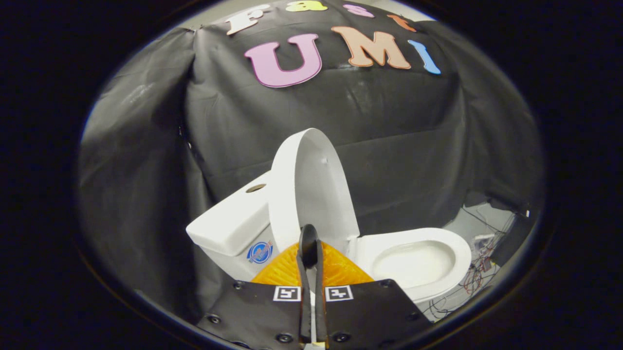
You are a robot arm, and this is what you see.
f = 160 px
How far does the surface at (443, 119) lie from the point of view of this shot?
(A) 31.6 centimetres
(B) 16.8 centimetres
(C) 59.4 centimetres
(C)

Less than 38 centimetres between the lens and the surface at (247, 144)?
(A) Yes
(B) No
(B)

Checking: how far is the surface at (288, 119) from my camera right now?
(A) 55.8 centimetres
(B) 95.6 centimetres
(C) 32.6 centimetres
(A)

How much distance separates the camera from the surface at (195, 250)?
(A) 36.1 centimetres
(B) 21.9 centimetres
(A)

